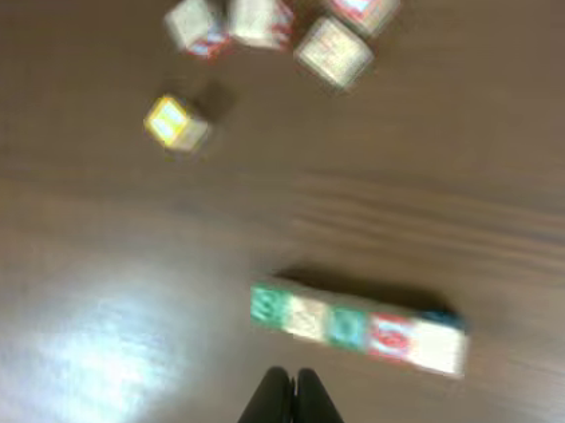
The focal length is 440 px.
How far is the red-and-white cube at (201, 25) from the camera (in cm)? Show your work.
Physical size ≈ 3.9 cm
Edges: (175, 39), (219, 17)
Apparent size = √((219 - 175)² + (39 - 17)²) = 49 px
Depth = focal length · physical size / apparent size = 440 · 3.9 / 49 = 35.0 cm
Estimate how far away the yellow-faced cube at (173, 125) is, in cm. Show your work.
Physical size ≈ 4.7 cm
Edges: (151, 109), (199, 143)
Apparent size = √((199 - 151)² + (143 - 109)²) = 59 px
Depth = focal length · physical size / apparent size = 440 · 4.7 / 59 = 35.1 cm
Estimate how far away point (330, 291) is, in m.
0.339
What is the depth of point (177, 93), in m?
0.376
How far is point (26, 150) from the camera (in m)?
0.446
